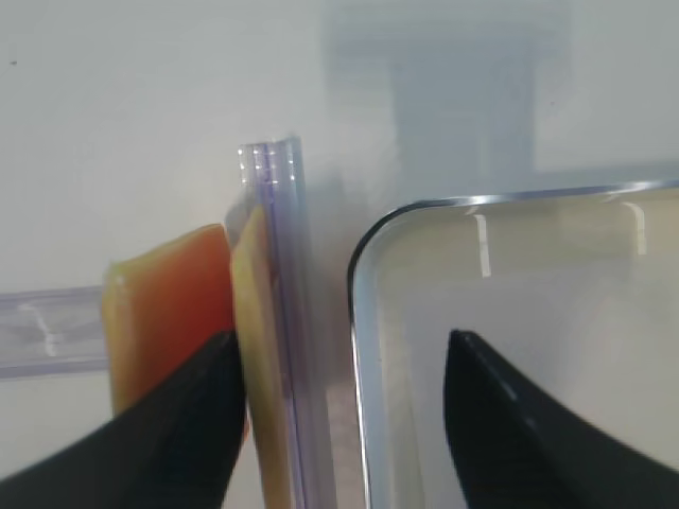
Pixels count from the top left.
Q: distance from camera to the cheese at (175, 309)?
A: 12.6 centimeters
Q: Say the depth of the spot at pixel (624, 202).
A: 19.5 centimeters
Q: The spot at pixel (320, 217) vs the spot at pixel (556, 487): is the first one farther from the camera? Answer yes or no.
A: yes
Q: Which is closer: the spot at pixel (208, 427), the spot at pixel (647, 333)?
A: the spot at pixel (208, 427)
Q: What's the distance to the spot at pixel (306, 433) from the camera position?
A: 21.5 centimeters
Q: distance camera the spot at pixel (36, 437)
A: 21.6 centimeters
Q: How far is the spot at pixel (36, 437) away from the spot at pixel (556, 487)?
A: 22.2 centimeters
